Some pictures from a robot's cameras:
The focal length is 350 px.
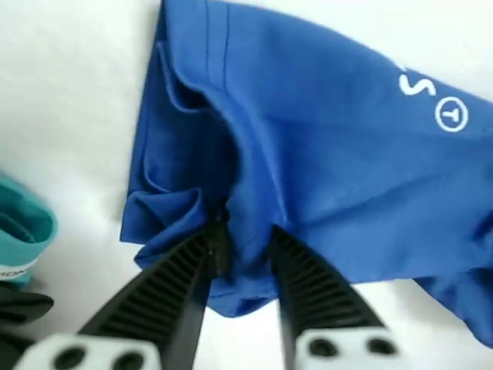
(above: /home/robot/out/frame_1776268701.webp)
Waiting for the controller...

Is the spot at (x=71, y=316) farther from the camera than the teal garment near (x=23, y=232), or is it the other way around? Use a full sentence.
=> As for the spot at (x=71, y=316) and the teal garment near (x=23, y=232), the farther away is the spot at (x=71, y=316).
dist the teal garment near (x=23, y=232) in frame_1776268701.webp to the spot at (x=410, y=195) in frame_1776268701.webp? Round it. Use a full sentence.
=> Taking depth into account, the teal garment near (x=23, y=232) in frame_1776268701.webp and the spot at (x=410, y=195) in frame_1776268701.webp are 15 centimeters apart.
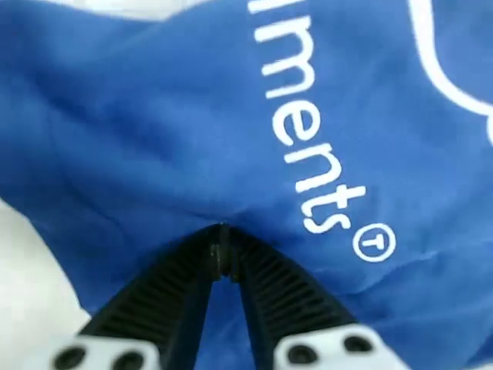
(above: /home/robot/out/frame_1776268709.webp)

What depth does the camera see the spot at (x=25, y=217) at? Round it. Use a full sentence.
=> From the lens, the spot at (x=25, y=217) is about 12 centimeters away.
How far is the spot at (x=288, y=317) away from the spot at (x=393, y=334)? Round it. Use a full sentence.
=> From the spot at (x=288, y=317) to the spot at (x=393, y=334) it is 9 centimeters.
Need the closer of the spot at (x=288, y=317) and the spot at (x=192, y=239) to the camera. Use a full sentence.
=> Between the spot at (x=288, y=317) and the spot at (x=192, y=239), the one closer to the camera is the spot at (x=288, y=317).
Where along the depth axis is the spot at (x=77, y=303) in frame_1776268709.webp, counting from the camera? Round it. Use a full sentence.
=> The spot at (x=77, y=303) in frame_1776268709.webp has a depth from the camera of 13 centimeters.
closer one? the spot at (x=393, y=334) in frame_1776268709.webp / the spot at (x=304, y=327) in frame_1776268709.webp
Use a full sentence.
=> Looking at the spot at (x=393, y=334) in frame_1776268709.webp and the spot at (x=304, y=327) in frame_1776268709.webp, what sits nearer the lens is the spot at (x=304, y=327) in frame_1776268709.webp.
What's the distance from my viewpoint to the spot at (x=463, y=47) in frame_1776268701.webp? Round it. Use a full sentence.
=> The distance from the camera to the spot at (x=463, y=47) in frame_1776268701.webp comes out to 12 centimeters.
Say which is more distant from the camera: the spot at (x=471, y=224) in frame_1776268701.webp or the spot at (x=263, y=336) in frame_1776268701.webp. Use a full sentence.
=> Ranking the spot at (x=471, y=224) in frame_1776268701.webp and the spot at (x=263, y=336) in frame_1776268701.webp by depth, the farther comes out as the spot at (x=263, y=336) in frame_1776268701.webp.
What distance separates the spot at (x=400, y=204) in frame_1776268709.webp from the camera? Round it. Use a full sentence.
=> The camera is separated from the spot at (x=400, y=204) in frame_1776268709.webp by 13 centimeters.
